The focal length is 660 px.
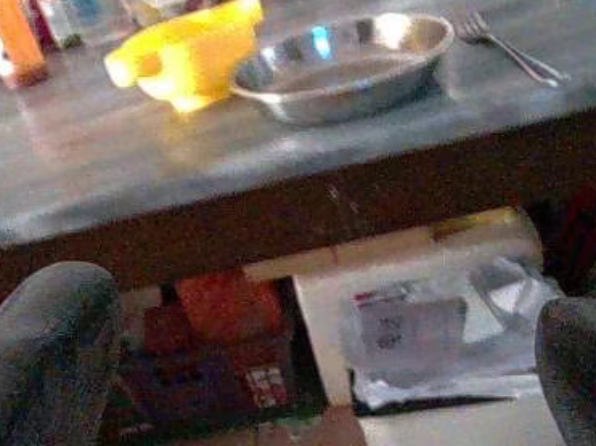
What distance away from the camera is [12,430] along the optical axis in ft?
0.209

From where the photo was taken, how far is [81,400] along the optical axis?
83 mm

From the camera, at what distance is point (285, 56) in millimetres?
493

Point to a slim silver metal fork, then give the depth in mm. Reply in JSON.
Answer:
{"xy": [506, 47], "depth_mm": 469}

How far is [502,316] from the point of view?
2.844 feet

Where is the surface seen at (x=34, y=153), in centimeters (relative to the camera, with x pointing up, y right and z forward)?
(5.6, -20.9, 52.2)

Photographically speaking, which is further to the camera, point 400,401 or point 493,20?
point 400,401

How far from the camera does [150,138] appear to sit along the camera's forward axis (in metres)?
0.487

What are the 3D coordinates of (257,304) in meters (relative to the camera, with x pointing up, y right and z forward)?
(-0.131, -0.064, 1.050)

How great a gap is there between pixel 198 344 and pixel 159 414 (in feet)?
0.542

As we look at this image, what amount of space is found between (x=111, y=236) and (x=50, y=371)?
368mm

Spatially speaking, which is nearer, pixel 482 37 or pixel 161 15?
pixel 482 37

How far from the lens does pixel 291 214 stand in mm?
436

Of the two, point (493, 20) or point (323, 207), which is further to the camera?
point (493, 20)

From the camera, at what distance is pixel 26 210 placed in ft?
1.405

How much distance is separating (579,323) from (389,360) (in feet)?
2.578

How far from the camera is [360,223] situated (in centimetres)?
45.7

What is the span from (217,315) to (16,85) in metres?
0.486
